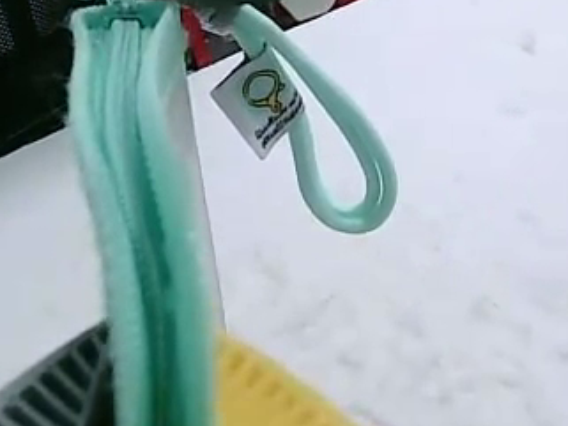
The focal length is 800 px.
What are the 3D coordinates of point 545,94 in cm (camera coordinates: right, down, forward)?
(16.8, -7.7, 53.6)

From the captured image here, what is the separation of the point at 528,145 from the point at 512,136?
1.3 centimetres

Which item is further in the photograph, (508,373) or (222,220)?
(222,220)

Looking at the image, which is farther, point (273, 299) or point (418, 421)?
point (273, 299)

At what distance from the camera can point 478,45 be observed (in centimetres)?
59.8

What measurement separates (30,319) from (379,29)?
0.367 metres

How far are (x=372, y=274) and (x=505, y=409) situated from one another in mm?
97

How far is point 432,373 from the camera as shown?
0.363m

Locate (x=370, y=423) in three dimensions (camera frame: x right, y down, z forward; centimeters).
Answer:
(3.6, 8.8, 34.4)

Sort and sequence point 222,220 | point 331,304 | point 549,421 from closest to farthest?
1. point 549,421
2. point 331,304
3. point 222,220

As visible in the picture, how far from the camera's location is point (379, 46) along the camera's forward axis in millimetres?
615

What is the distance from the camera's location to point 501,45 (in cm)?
59.4

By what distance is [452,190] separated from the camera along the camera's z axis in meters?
0.466

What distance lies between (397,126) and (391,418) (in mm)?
229

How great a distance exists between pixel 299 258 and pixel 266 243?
2.4 cm

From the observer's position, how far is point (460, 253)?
423mm

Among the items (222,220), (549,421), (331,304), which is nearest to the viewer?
(549,421)

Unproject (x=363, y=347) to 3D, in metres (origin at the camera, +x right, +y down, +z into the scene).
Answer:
(0.036, 0.062, 0.378)

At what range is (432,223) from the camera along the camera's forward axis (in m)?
0.444

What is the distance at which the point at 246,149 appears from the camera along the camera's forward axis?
1.710ft

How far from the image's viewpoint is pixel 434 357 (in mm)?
370

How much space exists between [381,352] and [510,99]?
0.234 metres
